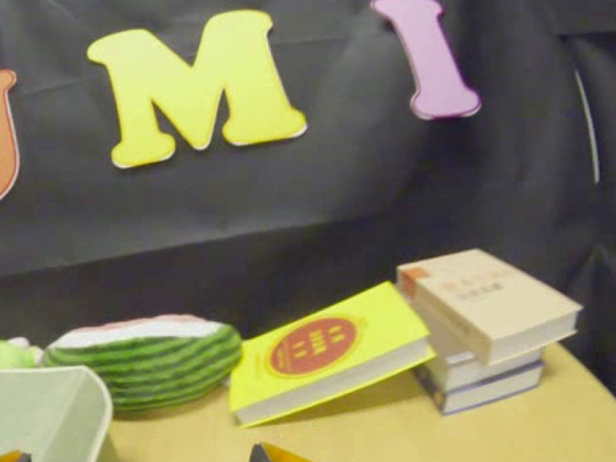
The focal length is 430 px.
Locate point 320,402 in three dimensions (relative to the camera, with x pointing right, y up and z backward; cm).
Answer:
(3.0, -24.3, -50.8)

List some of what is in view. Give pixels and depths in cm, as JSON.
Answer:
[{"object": "storage box", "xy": [56, 458], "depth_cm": 25.6}]

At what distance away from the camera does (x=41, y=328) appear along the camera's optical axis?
72.8cm

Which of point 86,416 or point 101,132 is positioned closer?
point 86,416

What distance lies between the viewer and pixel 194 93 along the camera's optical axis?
0.726 metres

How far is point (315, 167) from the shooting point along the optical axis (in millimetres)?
787

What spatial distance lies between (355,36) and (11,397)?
87.6 centimetres

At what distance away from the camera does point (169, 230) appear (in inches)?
29.57

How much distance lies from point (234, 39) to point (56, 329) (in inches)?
29.85

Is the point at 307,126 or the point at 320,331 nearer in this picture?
the point at 320,331

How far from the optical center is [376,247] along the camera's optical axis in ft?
2.740

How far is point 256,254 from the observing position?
2.586ft

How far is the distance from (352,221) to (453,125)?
0.328 m

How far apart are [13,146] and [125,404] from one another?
0.595m

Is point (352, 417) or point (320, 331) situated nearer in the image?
point (352, 417)

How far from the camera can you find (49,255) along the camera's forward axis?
711 mm

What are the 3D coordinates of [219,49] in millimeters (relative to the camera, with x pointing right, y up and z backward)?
(-129, 388, -723)

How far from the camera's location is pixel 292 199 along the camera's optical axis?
78.7 cm
